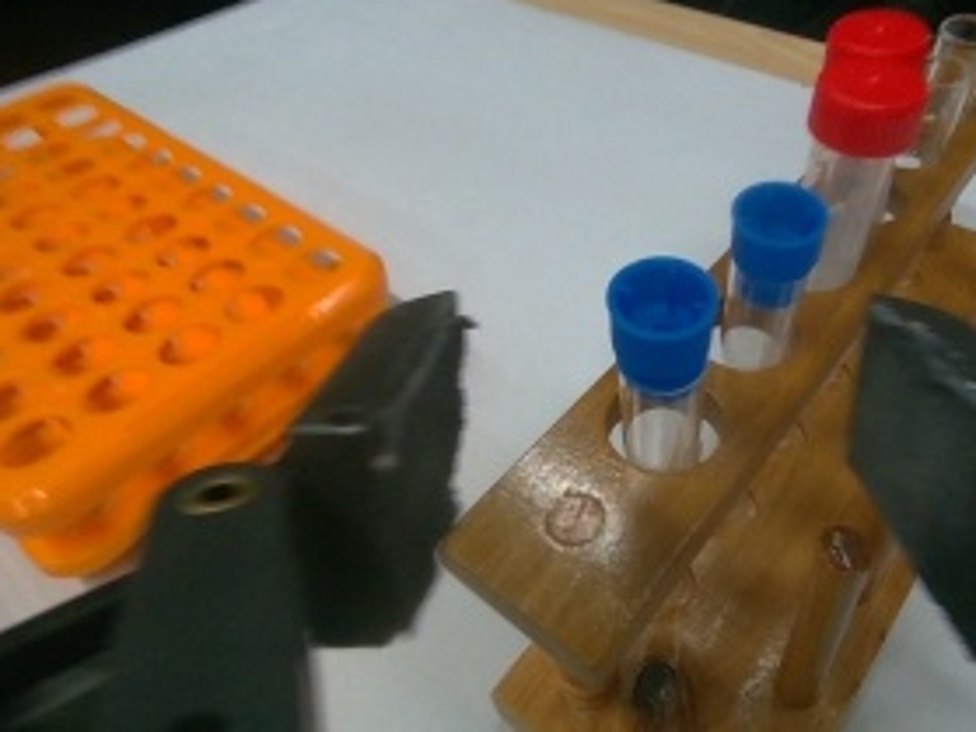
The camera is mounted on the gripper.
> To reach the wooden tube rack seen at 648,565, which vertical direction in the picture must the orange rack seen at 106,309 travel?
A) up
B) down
B
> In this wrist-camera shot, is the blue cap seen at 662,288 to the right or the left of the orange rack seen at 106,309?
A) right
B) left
A
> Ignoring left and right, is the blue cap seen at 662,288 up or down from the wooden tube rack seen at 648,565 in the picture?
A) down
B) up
B
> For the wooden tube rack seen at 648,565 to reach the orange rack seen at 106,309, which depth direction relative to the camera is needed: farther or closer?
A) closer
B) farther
B
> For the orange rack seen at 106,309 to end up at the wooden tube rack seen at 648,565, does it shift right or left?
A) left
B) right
B
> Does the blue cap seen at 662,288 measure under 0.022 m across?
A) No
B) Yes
B
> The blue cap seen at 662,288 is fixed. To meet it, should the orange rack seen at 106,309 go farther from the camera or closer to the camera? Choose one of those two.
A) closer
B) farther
A
